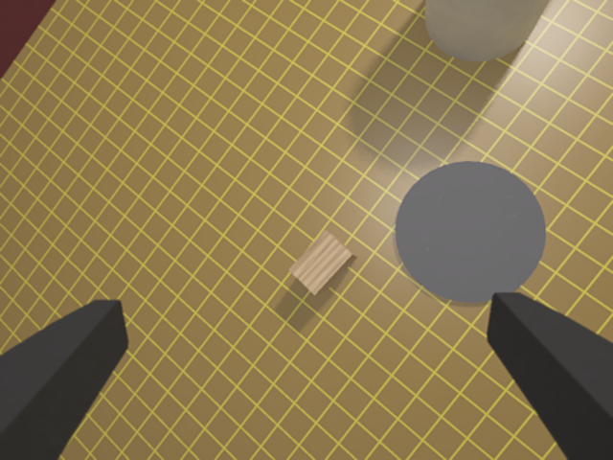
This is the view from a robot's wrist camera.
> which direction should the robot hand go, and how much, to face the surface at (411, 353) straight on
right: 7.2 cm, then down: 10.8 cm
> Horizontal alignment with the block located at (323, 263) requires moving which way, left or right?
right
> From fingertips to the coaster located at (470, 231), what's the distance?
around 19.2 cm
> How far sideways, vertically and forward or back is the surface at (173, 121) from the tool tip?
left: 10.8 cm, then up: 3.5 cm, then forward: 24.6 cm
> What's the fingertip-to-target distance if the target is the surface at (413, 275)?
around 17.6 cm
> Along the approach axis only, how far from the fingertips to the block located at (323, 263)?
around 13.5 cm
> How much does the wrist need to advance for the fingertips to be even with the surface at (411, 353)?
around 12.9 cm
